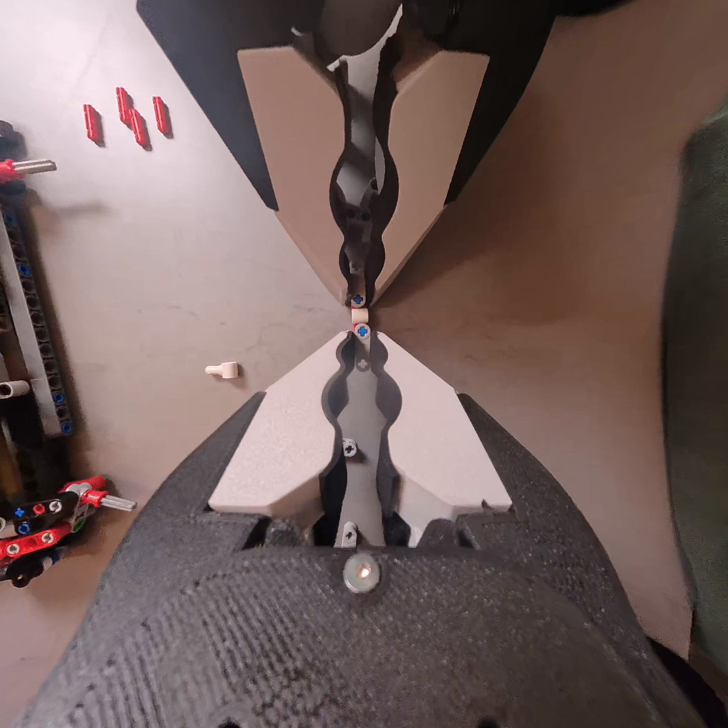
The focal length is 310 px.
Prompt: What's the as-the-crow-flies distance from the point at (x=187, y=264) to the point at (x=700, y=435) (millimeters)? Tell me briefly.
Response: Roughly 291 mm.

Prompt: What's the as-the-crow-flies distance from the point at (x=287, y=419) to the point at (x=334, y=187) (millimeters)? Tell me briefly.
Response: Roughly 81 mm.

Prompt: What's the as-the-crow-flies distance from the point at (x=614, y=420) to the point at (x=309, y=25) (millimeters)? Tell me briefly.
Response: Roughly 226 mm.

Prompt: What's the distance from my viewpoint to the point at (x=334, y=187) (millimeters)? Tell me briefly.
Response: I'd estimate 107 mm.

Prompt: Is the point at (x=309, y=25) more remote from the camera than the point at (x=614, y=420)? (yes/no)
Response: no

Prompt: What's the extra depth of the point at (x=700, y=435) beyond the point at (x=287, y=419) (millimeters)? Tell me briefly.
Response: It's 82 mm deeper.

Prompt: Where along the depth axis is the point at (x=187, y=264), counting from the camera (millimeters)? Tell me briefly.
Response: Roughly 161 mm from the viewpoint.

